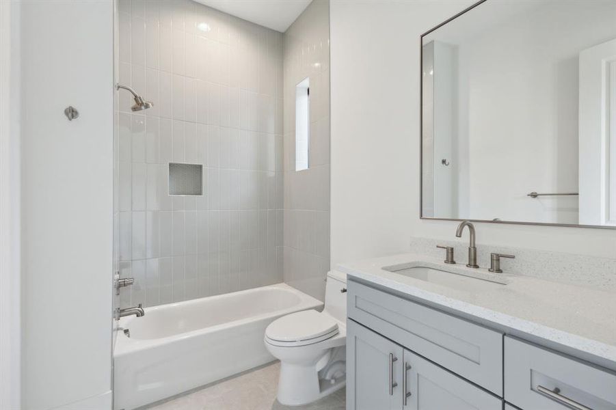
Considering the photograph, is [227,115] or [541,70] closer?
[541,70]

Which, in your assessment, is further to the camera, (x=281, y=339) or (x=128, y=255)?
(x=128, y=255)

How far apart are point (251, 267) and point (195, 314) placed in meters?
0.63

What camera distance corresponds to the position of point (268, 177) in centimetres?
282

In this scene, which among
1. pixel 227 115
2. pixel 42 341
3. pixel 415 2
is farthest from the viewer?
pixel 227 115

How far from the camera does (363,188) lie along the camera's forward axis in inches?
76.3

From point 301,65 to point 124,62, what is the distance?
1434 millimetres

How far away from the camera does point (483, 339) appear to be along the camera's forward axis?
768mm

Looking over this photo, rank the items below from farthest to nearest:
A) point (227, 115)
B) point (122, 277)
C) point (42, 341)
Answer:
point (227, 115)
point (122, 277)
point (42, 341)

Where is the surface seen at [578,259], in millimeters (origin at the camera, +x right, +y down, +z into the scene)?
(954, 192, 997)

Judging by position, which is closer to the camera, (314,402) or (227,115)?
(314,402)

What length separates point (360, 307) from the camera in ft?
4.00

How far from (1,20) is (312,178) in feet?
6.22

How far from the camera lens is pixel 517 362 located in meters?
0.69

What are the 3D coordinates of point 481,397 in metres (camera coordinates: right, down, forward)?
(0.47, 0.52, 0.77)

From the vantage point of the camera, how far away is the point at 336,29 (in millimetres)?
2178

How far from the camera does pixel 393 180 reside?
171 cm

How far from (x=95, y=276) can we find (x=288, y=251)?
170cm

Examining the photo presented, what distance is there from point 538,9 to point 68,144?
2.07 m

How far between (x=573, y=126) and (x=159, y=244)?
259 centimetres

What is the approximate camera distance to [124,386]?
1.59 metres

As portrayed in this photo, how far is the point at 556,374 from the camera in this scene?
63 centimetres

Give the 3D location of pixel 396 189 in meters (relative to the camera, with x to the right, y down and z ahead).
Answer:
(0.53, -0.09, 1.69)
